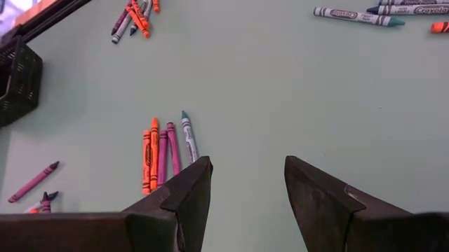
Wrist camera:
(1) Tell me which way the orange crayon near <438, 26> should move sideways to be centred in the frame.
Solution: left
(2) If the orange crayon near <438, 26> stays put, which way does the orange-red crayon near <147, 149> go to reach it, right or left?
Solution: right
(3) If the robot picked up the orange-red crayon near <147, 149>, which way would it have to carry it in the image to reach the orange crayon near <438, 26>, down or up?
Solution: up
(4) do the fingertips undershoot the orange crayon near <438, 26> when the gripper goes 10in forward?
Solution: no
